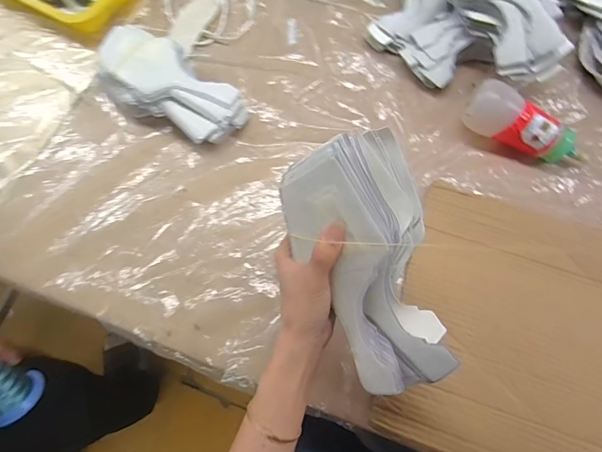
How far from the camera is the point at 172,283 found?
45.8 cm

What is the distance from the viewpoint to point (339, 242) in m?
0.293

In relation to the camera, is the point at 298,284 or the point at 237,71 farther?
the point at 237,71

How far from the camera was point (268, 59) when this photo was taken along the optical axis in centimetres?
54.4

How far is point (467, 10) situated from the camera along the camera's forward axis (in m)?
0.480

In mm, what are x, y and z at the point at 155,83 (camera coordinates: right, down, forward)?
(-181, -178, 483)

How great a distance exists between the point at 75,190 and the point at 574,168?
0.624 metres

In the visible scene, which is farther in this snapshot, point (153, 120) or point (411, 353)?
point (153, 120)

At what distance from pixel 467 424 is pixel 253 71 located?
50.4cm

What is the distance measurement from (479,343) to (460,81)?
0.345 meters

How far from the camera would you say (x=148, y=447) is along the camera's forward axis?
1.084 meters

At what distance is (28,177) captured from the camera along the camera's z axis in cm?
50.2

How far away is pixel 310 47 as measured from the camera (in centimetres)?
53.8

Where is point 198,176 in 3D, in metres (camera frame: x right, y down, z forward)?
(-0.129, -0.063, 0.493)

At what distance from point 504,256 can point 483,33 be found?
292 mm

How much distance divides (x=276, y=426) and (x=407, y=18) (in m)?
0.520

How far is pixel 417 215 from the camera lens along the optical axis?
1.036 ft

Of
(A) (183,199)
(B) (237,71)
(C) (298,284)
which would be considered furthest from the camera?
(B) (237,71)

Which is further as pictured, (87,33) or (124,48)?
(87,33)

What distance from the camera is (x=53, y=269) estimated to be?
0.462 metres

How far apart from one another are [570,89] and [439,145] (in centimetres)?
19.7

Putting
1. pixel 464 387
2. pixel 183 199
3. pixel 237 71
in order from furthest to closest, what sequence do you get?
pixel 237 71
pixel 183 199
pixel 464 387

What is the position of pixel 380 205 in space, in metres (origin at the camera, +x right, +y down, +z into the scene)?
(0.061, -0.016, 0.294)
